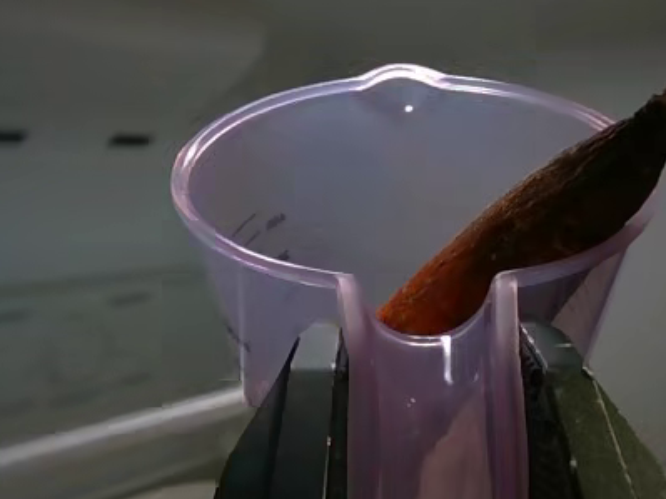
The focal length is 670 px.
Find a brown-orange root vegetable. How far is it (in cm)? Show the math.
Pixel: (543, 222)
Endpoints: (518, 183), (571, 256)
Span in the image = sqrt((571 - 518)^2 + (256 - 183)^2) = 90 px
Actual span ≈ 1.5 cm
Depth = focal length * actual span / span in the image = 670 * 1.5 / 90 = 11.2 cm
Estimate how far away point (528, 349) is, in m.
0.087
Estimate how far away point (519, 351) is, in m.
0.089
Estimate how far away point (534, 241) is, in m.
0.112
